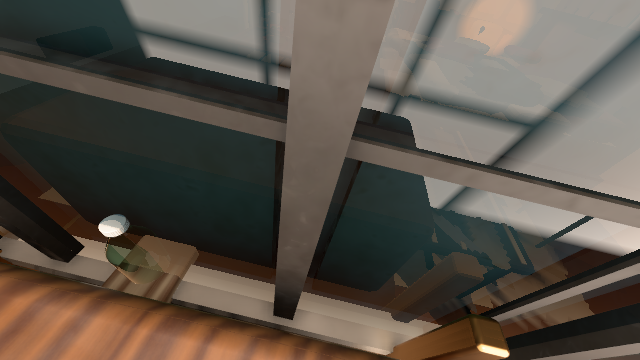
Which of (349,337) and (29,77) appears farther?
(349,337)

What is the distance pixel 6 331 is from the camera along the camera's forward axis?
24.5 cm

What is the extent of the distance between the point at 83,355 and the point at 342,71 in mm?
385

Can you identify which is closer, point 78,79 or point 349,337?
point 78,79

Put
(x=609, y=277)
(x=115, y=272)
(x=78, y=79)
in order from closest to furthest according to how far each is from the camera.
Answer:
(x=78, y=79), (x=609, y=277), (x=115, y=272)

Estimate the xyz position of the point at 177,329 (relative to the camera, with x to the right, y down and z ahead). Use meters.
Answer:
(-0.173, 0.181, 0.273)

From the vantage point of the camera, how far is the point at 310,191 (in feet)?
0.72

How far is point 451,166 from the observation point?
0.20 metres

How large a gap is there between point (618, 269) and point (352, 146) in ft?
1.13

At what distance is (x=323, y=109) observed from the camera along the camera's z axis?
0.16m

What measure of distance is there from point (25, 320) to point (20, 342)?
0.02 meters

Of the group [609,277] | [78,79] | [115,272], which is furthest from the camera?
[115,272]

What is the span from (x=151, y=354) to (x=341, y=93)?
34.0 centimetres

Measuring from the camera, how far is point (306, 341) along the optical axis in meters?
0.30

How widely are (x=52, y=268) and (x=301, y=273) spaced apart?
0.66 metres

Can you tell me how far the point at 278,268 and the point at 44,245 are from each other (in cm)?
56.6

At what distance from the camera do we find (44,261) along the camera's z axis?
55.6 centimetres

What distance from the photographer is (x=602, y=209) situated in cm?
20.3

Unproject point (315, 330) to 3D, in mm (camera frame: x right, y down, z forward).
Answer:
(-11, 368, 550)

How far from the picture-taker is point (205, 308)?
0.56 metres

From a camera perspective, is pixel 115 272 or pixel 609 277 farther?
pixel 115 272

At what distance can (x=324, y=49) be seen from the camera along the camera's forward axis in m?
0.13

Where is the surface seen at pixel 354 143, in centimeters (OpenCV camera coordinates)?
(3.1, -3.2, 19.9)
